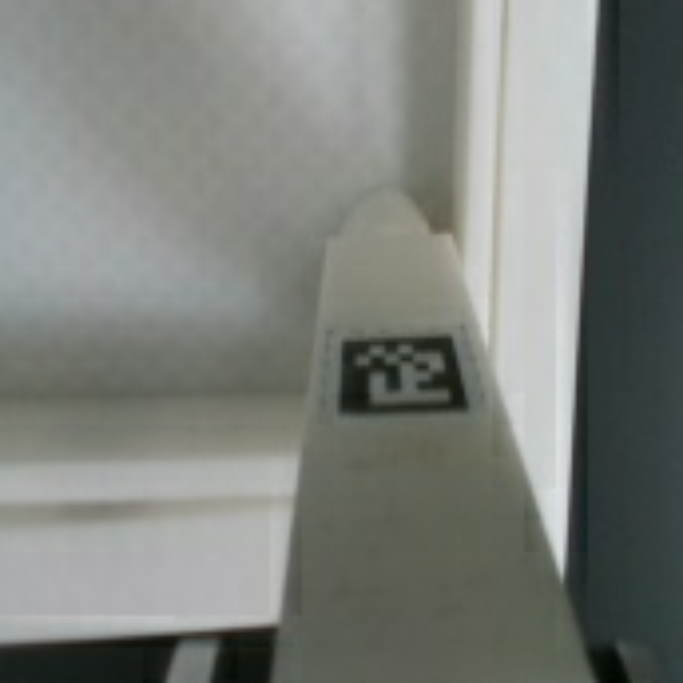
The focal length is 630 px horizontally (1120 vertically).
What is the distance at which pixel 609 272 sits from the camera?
0.187 metres

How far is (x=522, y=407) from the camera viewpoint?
16.6 centimetres

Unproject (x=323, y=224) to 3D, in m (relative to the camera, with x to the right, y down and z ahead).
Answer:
(-0.005, -0.019, 0.185)

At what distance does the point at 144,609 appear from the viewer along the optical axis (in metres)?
0.179

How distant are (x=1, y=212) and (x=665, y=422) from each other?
204 mm

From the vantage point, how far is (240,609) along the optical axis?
178 millimetres

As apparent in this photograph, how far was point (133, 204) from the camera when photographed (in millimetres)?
185

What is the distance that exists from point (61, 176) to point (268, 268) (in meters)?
0.060

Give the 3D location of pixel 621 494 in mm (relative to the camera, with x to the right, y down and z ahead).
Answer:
(91, 28, 201)

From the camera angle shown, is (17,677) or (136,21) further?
(17,677)

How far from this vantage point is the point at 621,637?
0.211 meters

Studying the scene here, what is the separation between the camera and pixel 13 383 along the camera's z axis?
0.196 meters

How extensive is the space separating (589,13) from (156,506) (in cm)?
13.2

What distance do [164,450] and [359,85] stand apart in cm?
7.9

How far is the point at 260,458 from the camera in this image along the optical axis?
17.1cm

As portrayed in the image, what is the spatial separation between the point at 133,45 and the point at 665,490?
0.180 m

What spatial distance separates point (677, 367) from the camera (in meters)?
0.192

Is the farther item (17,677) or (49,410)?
(17,677)

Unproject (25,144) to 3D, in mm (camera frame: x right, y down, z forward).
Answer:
(-89, -31, 183)

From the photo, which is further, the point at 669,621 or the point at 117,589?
the point at 669,621

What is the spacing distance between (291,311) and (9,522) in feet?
0.275
